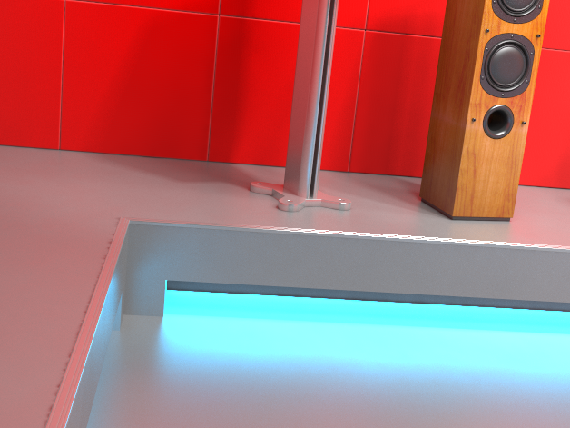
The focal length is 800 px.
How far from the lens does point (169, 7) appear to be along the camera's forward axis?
2.65 metres

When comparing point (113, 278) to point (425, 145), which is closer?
point (113, 278)

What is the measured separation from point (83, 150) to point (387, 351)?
4.30 feet

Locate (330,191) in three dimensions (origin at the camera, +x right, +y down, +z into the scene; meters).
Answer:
(0.15, -0.07, 2.55)

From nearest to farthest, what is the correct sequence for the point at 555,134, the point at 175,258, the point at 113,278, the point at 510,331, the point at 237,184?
the point at 113,278
the point at 175,258
the point at 510,331
the point at 237,184
the point at 555,134

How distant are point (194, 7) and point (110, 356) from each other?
50.9 inches

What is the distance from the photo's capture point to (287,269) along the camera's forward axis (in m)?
2.09

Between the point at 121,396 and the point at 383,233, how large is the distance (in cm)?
82

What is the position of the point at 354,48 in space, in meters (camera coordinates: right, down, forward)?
(0.24, -0.57, 2.74)

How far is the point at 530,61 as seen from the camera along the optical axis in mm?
2267

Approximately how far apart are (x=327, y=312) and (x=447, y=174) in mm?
549

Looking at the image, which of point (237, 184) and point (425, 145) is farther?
point (425, 145)

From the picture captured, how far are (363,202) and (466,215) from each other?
1.02ft

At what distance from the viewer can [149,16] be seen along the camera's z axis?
2647 millimetres

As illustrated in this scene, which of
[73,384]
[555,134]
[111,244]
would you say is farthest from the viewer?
[555,134]

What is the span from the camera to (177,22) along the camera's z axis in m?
2.66

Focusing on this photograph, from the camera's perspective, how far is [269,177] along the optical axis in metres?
2.65

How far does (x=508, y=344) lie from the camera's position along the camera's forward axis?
2132 mm

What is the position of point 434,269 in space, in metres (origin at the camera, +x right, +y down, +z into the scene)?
(0.40, 0.15, 2.13)

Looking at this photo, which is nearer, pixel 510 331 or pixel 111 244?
pixel 111 244

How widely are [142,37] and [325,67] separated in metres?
0.73

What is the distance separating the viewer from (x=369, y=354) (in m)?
1.99

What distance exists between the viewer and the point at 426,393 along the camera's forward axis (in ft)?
5.97
